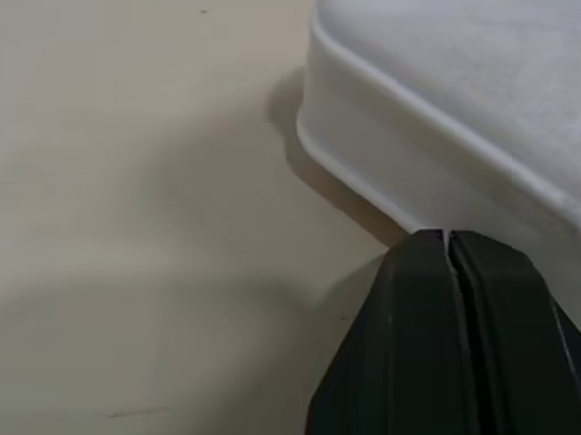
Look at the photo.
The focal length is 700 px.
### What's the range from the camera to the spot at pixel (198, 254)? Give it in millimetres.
111 mm

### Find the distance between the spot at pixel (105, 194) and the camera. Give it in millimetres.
118 mm

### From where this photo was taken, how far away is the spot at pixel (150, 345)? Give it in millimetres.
101 mm

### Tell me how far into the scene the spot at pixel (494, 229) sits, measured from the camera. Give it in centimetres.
9 cm

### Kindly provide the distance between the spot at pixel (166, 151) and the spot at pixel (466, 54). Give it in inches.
2 in

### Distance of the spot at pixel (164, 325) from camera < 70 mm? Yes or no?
no

